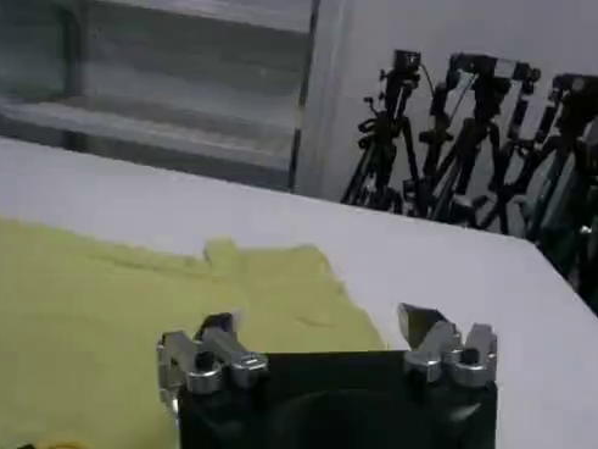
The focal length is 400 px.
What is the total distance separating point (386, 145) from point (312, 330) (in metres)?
0.829

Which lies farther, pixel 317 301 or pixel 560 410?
pixel 317 301

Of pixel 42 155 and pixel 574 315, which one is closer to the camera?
pixel 574 315

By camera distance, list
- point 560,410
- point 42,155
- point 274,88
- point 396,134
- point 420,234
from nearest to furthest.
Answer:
point 560,410 < point 420,234 < point 42,155 < point 396,134 < point 274,88

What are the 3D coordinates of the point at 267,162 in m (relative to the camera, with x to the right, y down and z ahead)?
(-0.088, -0.173, 1.149)

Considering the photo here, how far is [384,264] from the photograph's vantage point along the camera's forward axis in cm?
51.0

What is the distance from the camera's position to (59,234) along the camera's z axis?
46.5 cm

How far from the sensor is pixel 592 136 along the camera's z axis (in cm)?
114.3

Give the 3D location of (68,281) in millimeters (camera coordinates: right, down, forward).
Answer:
(-218, 54, 388)

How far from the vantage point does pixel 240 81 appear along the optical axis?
4.792 ft

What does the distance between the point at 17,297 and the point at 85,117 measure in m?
1.053

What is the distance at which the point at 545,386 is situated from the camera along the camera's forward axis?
0.342 meters

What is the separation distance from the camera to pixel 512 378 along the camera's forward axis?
34.5 cm

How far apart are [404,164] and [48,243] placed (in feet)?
4.279

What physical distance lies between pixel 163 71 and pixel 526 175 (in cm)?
132.2

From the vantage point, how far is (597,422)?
0.310 m

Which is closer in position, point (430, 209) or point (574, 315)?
point (574, 315)

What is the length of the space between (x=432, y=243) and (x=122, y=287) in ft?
1.384

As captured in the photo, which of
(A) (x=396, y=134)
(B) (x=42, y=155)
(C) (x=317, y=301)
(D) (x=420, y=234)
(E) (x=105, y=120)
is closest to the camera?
(C) (x=317, y=301)

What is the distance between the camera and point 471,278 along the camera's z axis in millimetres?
508

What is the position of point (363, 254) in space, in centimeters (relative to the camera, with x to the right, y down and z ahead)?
(8.5, 3.9, 52.7)

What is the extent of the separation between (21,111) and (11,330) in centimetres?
117.5

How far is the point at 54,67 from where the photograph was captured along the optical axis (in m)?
1.454
